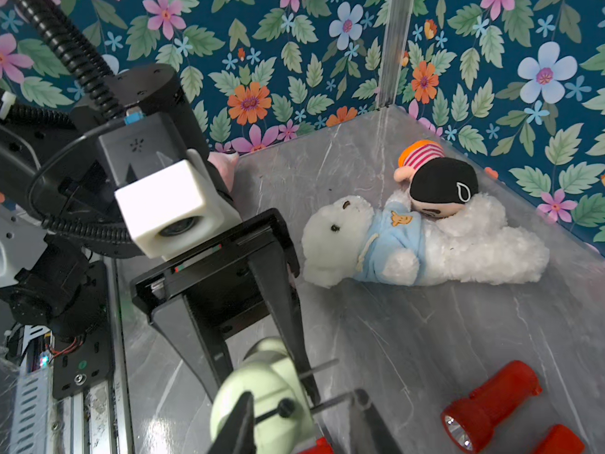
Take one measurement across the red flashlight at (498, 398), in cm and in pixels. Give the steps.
Physical span ≈ 12.4 cm
Opposite edges: (452, 439), (532, 369)
Span in the image = √((532 − 452)² + (439 − 369)²) = 106 px
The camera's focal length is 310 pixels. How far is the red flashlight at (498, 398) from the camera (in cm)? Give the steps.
Depth = focal length × physical span / span in the image = 310 × 12.4 / 106 = 36.3 cm
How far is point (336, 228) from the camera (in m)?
0.431
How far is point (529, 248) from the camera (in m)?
0.355
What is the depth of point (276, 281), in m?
0.176
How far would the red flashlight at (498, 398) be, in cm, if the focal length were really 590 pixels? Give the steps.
Depth = focal length × physical span / span in the image = 590 × 12.4 / 106 = 69.0 cm
